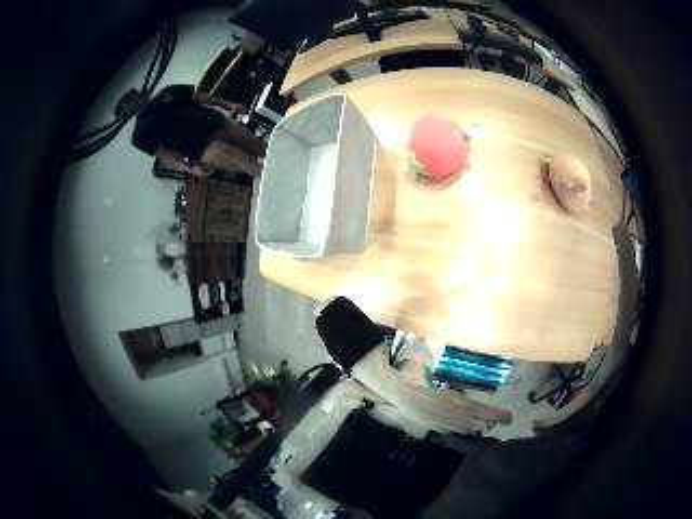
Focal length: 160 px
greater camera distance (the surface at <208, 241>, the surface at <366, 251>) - The surface at <208, 241>.
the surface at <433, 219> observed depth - 317 millimetres.
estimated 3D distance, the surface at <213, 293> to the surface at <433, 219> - 2675 millimetres.
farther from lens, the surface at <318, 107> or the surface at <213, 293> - The surface at <213, 293>.
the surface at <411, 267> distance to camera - 346 millimetres.
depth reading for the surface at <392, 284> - 371 millimetres.
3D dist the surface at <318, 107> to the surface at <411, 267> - 427 millimetres.
